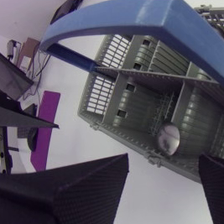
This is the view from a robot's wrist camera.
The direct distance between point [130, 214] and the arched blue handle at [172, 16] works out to 33.9 cm.
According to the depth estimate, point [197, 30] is 6.5 cm from the camera.
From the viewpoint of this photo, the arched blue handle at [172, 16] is 5.9 cm away.
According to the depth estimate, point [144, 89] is 25.7 cm from the camera.
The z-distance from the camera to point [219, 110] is 19.5 cm.
